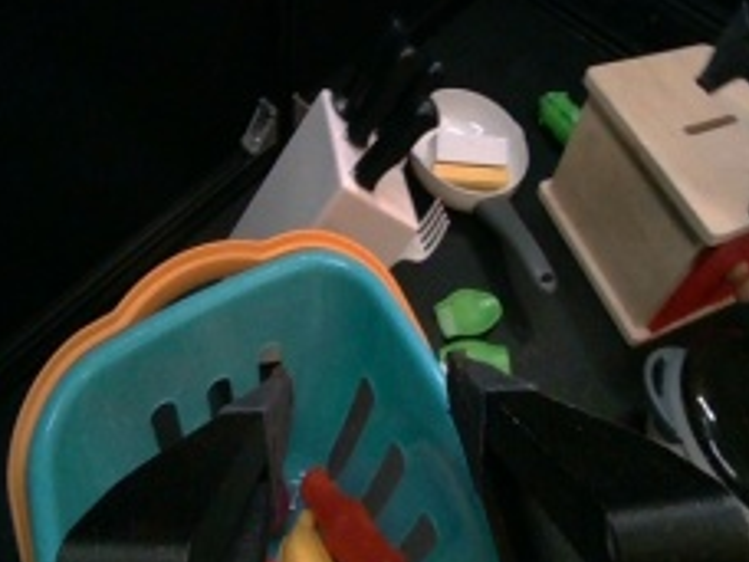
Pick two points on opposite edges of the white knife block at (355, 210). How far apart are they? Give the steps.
Real size ≈ 10.3 cm
Edge pixels: (276, 161), (407, 242)
Size in the image = √((407 − 276)² + (242 − 161)²) = 154 px
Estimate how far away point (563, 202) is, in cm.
47.2
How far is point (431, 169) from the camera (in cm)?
46.2
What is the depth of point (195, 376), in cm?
26.4
